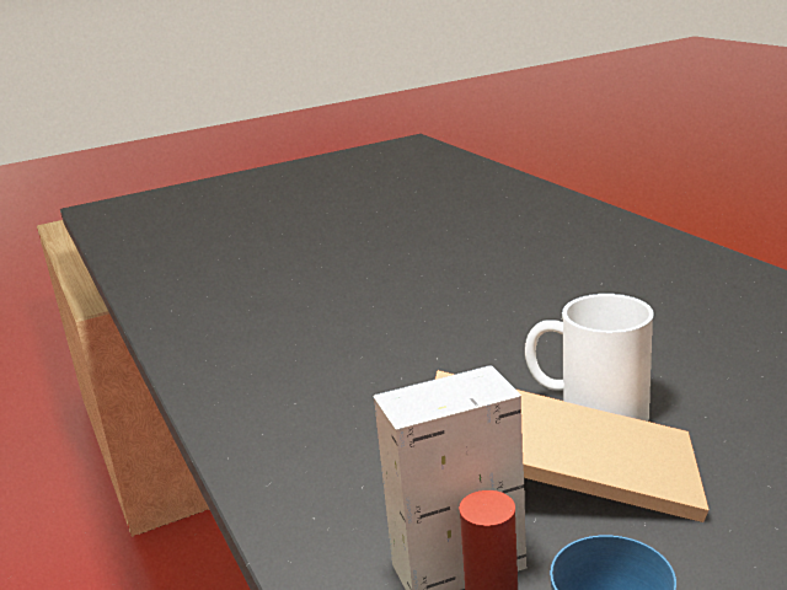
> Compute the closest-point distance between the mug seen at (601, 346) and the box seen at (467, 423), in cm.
15.9
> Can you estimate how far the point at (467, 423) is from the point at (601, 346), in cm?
22.4
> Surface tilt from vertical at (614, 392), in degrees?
0
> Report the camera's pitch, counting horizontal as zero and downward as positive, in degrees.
24
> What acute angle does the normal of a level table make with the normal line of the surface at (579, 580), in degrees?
79
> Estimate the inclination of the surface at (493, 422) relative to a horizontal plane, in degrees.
90
